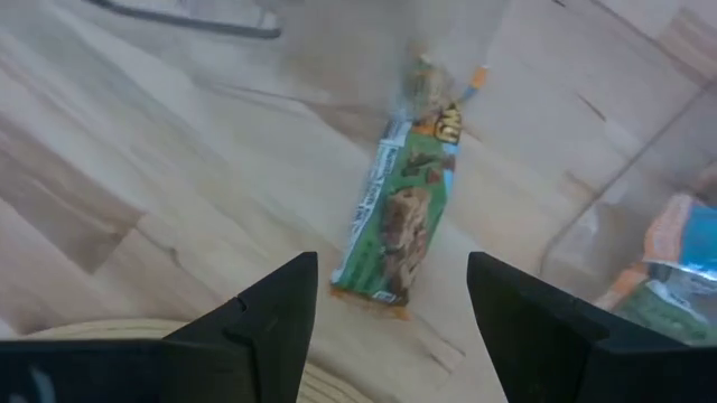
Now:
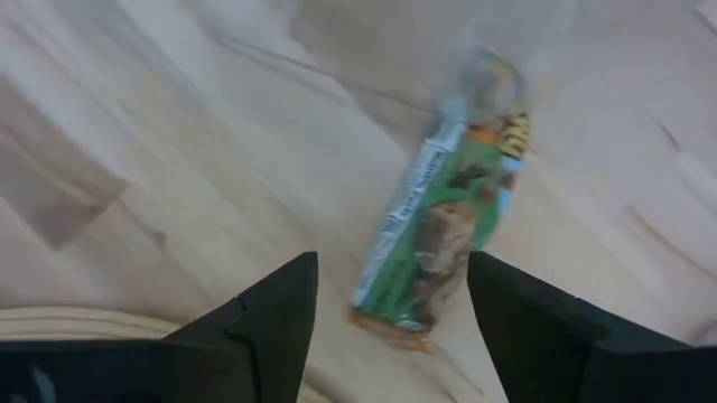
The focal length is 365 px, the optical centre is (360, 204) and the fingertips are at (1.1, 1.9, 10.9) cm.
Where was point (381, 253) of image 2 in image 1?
[353, 238]
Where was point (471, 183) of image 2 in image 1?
[420, 169]
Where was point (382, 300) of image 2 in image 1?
[356, 276]
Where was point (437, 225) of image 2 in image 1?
[398, 209]
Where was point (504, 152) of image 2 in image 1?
[443, 140]
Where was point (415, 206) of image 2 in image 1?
[377, 195]
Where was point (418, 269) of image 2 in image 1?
[385, 247]
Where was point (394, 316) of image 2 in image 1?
[369, 289]
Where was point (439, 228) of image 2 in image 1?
[401, 211]
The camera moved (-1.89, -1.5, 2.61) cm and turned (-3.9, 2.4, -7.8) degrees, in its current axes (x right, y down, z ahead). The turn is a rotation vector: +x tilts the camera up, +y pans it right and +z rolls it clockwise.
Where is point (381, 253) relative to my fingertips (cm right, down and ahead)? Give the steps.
Match in image 1: (353, 238)
Lens distortion: small
With the camera's turn undone = (353, 238) rotated by (3.9, -2.4, 7.8) degrees = (335, 211)
Shift in x = 335 - 381 = -46 px
Pixels from centre = 335 - 360 = -25 px
Depth = (focal length * move right - pixels from centre * move ahead) / shift = (365 * (-1.89) - (-25) * 2.61) / (-46) = (-689.85 - (-65.25)) / (-46) = -624.6 / (-46) = 13.6 cm
Right of the camera = (x - centre x) * depth / focal length = (381 - 360) * 13.6 / 365 = 0.8 cm
Down from the camera = (y - centre y) * depth / focal length = (253 - 204) * 13.6 / 365 = 1.8 cm
Offset = (right, down, depth) - fingertips = (0.8, 1.8, 13.6) - (1.1, 1.9, 10.9) = (-0.3, -0.1, 2.7) cm
Would the fingertips close on that exact spot? no
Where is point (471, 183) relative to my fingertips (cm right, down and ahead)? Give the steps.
Match in image 1: (420, 169)
Lens distortion: small
With the camera's turn undone = (420, 169) rotated by (3.9, -2.4, 7.8) degrees = (411, 152)
Shift in x = 411 - 471 = -60 px
Pixels from centre = 411 - 360 = 51 px
Depth = (focal length * move right - pixels from centre * move ahead) / shift = (365 * (-1.89) - 51 * 2.61) / (-60) = (-689.85 - 133.11) / (-60) = -822.96 / (-60) = 13.7 cm
Right of the camera = (x - centre x) * depth / focal length = (471 - 360) * 13.7 / 365 = 4.2 cm
Down from the camera = (y - centre y) * depth / focal length = (183 - 204) * 13.7 / 365 = -0.8 cm
Offset = (right, down, depth) - fingertips = (4.2, -0.8, 13.7) - (1.1, 1.9, 10.9) = (3.1, -2.7, 2.8) cm
Would the fingertips close on that exact spot? no
